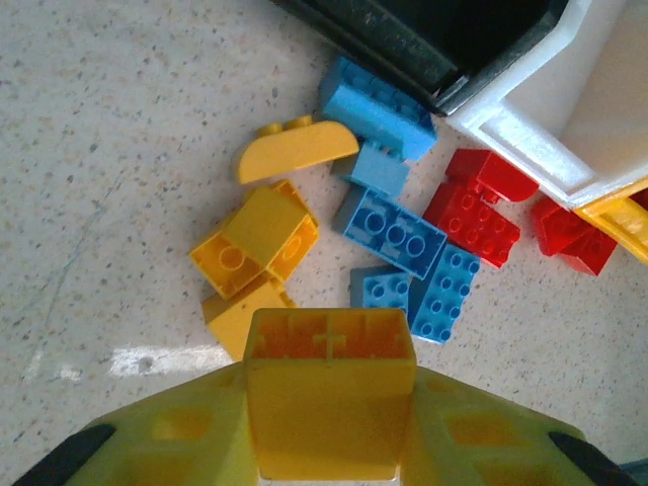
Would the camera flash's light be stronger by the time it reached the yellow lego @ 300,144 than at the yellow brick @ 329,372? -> no
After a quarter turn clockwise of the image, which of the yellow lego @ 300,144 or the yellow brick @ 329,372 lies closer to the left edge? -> the yellow brick
